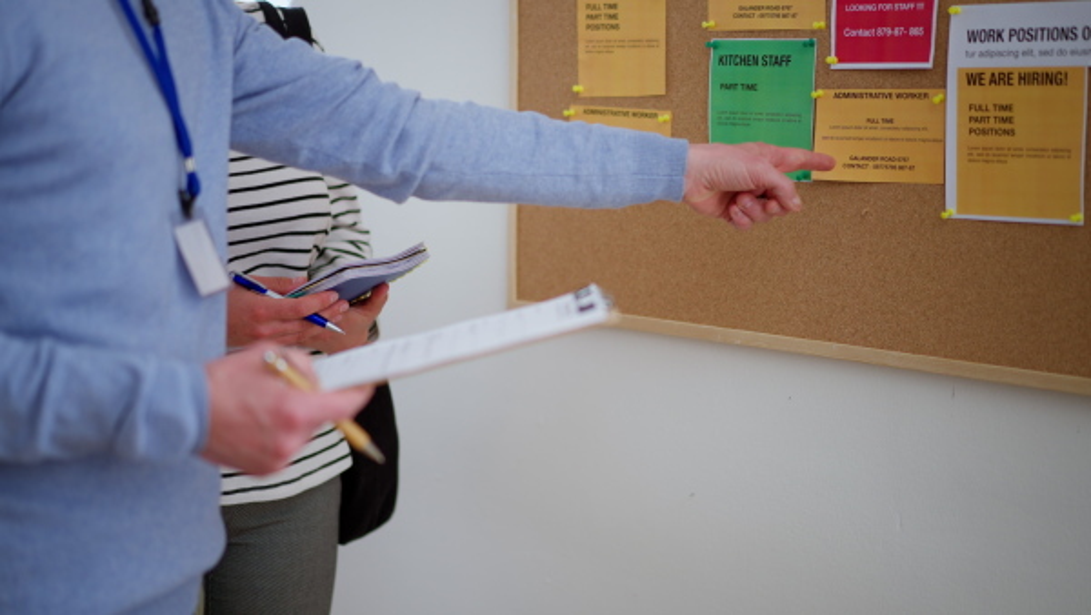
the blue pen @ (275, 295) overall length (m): 0.145
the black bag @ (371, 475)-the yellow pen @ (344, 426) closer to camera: yellow pen
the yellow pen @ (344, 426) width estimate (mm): 10
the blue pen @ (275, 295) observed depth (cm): 174.0
